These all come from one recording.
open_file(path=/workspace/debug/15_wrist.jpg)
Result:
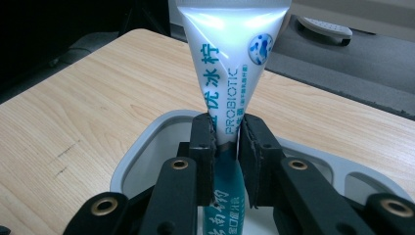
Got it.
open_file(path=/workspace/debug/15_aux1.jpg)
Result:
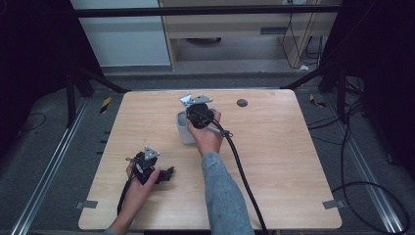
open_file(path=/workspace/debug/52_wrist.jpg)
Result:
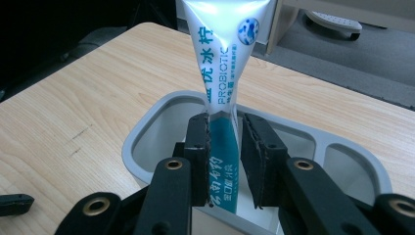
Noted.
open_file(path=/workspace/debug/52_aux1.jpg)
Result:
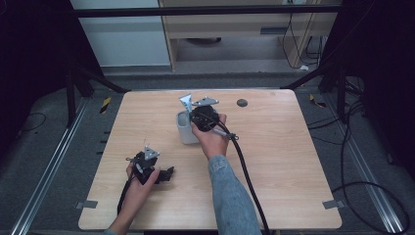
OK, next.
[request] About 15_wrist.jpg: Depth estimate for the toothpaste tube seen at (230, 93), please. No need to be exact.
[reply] approximately 0.08 m
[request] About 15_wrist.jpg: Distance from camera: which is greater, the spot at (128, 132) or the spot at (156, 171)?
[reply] the spot at (128, 132)
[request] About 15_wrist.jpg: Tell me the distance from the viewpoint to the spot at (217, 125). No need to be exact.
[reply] approximately 0.09 m
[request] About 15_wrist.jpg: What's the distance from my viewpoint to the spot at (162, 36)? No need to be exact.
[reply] approximately 0.43 m
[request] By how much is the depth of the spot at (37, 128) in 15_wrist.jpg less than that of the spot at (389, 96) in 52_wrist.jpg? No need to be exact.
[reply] 0.88 m
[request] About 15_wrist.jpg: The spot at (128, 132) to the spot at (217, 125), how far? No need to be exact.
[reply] approximately 0.21 m
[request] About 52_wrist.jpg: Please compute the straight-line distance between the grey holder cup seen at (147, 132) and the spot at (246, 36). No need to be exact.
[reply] approximately 0.10 m
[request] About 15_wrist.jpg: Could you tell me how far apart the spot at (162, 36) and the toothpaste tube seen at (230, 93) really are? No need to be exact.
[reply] approximately 0.40 m
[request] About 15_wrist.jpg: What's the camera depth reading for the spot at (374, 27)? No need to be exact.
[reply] approximately 1.00 m
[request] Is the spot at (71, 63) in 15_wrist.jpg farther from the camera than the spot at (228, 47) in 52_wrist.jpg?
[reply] yes
